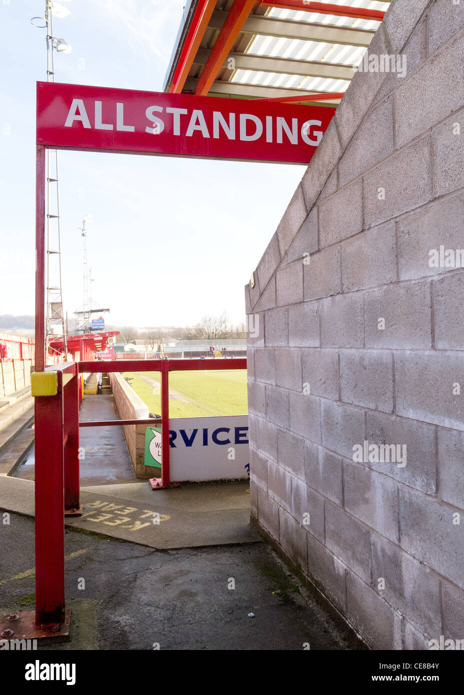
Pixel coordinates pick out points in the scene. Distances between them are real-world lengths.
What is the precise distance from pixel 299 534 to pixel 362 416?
5.21ft

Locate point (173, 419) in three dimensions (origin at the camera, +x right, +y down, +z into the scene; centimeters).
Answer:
(-88, 109, 761)

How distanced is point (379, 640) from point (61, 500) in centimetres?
224

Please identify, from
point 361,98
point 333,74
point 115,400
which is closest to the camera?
point 361,98

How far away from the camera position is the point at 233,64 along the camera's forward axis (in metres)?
6.41

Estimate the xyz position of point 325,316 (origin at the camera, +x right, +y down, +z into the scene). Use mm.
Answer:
(668, -224, 3619)

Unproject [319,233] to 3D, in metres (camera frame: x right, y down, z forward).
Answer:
(0.65, -0.85, 3.76)

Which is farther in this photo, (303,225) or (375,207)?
(303,225)

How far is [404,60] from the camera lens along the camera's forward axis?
2.66 metres

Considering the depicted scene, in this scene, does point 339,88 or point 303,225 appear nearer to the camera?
point 303,225

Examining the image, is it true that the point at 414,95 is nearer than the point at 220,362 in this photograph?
Yes

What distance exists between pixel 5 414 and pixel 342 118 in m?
15.5

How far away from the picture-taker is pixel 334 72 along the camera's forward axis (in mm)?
6828

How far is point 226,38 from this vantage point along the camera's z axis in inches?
225

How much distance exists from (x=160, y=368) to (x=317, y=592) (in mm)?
4384

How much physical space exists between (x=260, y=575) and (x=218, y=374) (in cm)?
6761

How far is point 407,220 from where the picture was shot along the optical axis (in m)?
2.61

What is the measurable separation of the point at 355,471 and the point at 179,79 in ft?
19.5

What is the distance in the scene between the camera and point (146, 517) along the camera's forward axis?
19.8 ft

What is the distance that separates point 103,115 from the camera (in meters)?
3.83

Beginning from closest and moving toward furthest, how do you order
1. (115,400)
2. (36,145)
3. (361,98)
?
(361,98)
(36,145)
(115,400)

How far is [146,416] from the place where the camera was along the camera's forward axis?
9.60 meters

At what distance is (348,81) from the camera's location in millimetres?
7090
